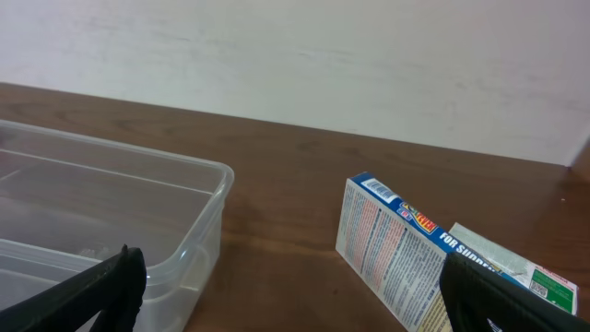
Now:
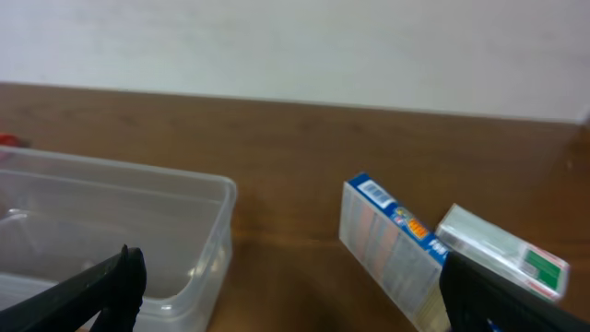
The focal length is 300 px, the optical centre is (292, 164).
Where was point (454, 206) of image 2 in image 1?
[457, 224]
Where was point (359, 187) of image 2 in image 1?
[363, 184]
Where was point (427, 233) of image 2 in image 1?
[436, 227]
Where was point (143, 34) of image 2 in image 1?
[151, 46]
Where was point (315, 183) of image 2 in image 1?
[311, 196]
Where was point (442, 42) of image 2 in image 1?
[437, 77]
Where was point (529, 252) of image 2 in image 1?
[538, 272]
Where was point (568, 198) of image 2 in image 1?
[567, 230]
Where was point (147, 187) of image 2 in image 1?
[137, 171]
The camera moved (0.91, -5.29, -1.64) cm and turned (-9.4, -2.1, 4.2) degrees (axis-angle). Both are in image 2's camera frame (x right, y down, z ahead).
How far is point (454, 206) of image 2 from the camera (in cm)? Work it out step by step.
In image 1: (457, 224)
Lens distortion: small
Without the rotation = (457, 224) rotated by (9.4, 2.1, -4.2) degrees = (471, 162)
Disparity in y = 162 − 206 = -44 px
Pixels from centre = 162 − 164 = -2 px
Depth = (focal length × move down − pixels from centre × move ahead) ÷ disparity = (300 × (-5.29) − (-2) × (-1.64)) ÷ (-44) = (-1587 − 3.28) ÷ (-44) = -1590.28 ÷ (-44) = 36.1 cm
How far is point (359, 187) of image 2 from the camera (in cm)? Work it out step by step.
In image 1: (363, 184)
Lens distortion: small
Without the rotation = (363, 184) rotated by (9.4, 2.1, -4.2) degrees = (375, 129)
Disparity in y = 129 − 187 = -58 px
Pixels from centre = 129 − 164 = -35 px
Depth = (focal length × move down − pixels from centre × move ahead) ÷ disparity = (300 × (-5.29) − (-35) × (-1.64)) ÷ (-58) = (-1587 − 57.4) ÷ (-58) = -1644.4 ÷ (-58) = 28.4 cm
